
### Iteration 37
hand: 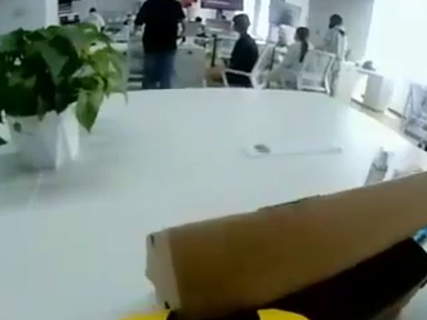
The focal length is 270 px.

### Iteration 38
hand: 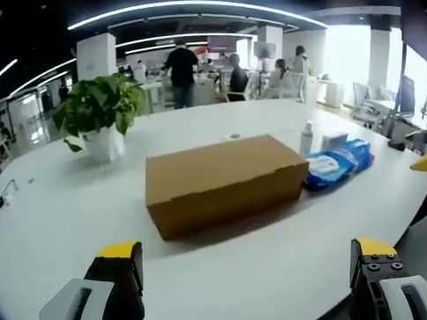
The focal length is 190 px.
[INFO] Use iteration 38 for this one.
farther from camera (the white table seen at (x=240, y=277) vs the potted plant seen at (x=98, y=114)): potted plant
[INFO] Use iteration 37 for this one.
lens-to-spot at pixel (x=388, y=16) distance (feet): 14
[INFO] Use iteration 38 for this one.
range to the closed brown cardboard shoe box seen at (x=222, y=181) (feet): 1
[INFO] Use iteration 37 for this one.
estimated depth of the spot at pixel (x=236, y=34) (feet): 10
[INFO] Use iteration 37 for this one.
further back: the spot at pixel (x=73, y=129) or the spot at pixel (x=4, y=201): spot at pixel (x=73, y=129)
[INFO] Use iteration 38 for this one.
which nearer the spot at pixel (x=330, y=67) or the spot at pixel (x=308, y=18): spot at pixel (x=308, y=18)
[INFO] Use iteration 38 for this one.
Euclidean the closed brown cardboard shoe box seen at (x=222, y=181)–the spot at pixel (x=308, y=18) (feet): 19
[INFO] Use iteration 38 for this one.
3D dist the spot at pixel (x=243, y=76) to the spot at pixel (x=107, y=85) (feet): 8
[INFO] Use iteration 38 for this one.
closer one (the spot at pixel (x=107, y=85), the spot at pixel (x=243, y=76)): spot at pixel (x=107, y=85)
